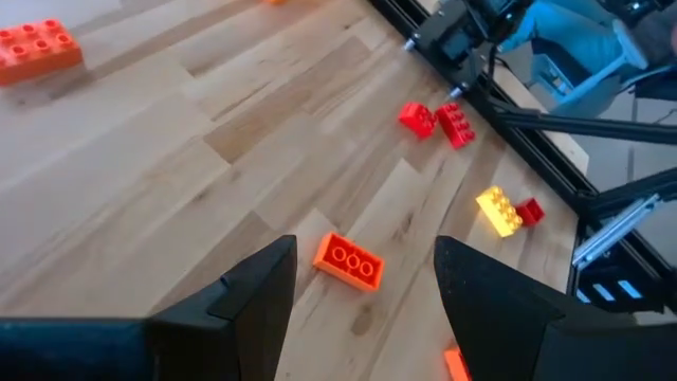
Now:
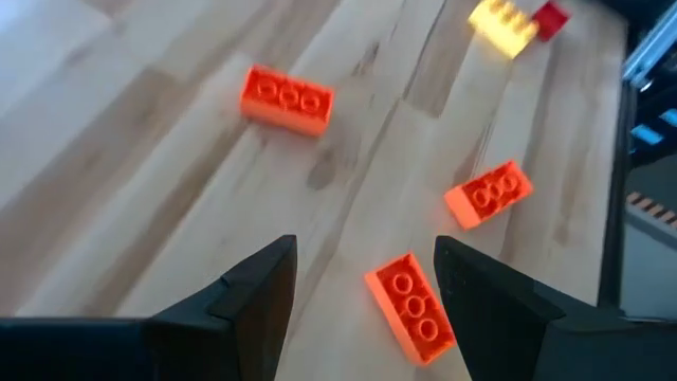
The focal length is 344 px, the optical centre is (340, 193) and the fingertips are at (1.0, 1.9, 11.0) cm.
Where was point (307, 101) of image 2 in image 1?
[364, 267]
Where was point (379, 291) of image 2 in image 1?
out of view
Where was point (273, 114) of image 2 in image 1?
[338, 272]
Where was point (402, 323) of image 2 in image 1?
out of view
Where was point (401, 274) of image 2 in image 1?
out of view
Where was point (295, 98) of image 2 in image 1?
[357, 264]
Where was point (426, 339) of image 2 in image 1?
out of view
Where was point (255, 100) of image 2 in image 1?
[330, 262]
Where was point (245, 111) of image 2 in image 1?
[319, 265]
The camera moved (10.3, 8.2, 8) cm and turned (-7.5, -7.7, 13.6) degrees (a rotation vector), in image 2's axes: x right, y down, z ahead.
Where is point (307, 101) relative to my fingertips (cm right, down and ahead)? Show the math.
Same point in image 1: (364, 267)
Lens distortion: small
With the camera's turn undone = (364, 267) rotated by (7.5, 7.7, -13.6) degrees = (422, 209)
Shift in x = 422 - 307 = 115 px
Pixels from centre = 422 - 340 = 82 px
Depth = (focal length · move right - pixels from centre · move ahead) / shift = (344 · 10.3 - 82 · 8) / 115 = (3543.2 - 656) / 115 = 2887.2 / 115 = 25.1 cm
Right of the camera = (x - centre x) · depth / focal length = (307 - 340) · 25.1 / 344 = -2.4 cm
Down from the camera = (y - centre y) · depth / focal length = (101 - 193) · 25.1 / 344 = -6.7 cm
Offset = (right, down, depth) - fingertips = (-2.4, -6.7, 25.1) - (1.0, 1.9, 11.0) = (-3.4, -8.6, 14.1) cm
Between the fingers? no
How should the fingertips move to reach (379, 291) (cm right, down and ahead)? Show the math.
Same point in image 1: out of view, so can't triangulate
Estimated depth ≈ 22.2 cm
Right of the camera = (x - centre x) · depth / focal length = (379 - 340) · 22.2 / 344 = 2.5 cm
Down from the camera = (y - centre y) · depth / focal length = (291 - 193) · 22.2 / 344 = 6.3 cm
Offset = (right, down, depth) - fingertips = (2.5, 6.3, 22.2) - (1.0, 1.9, 11.0) = (1.5, 4.4, 11.2) cm
Between the fingers? no
